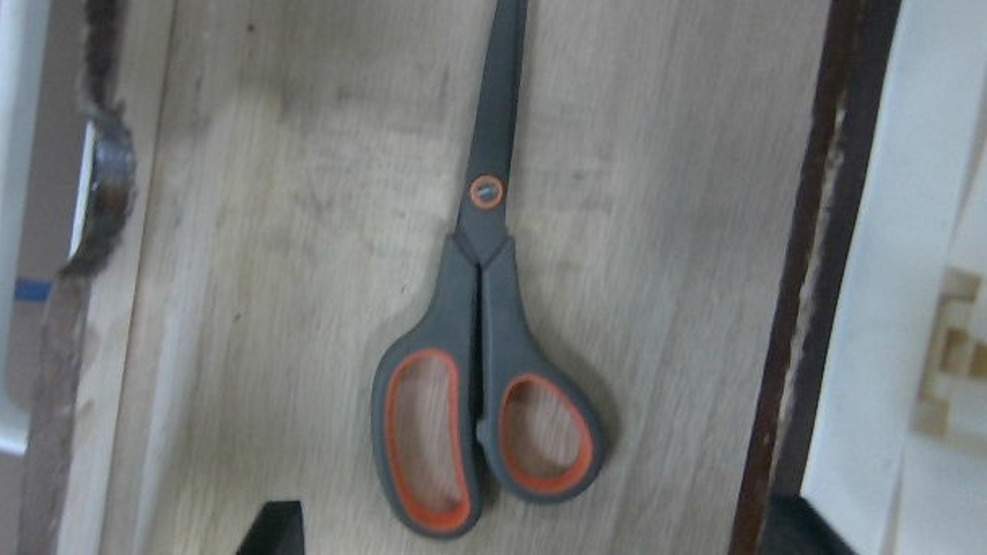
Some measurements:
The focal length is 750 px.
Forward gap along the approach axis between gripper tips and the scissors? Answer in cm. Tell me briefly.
About 10.0 centimetres.
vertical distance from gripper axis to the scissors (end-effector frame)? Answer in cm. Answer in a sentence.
Shift 1.5 centimetres up to line up.
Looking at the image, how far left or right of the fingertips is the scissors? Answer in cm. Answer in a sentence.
That's 1.2 centimetres to the left.
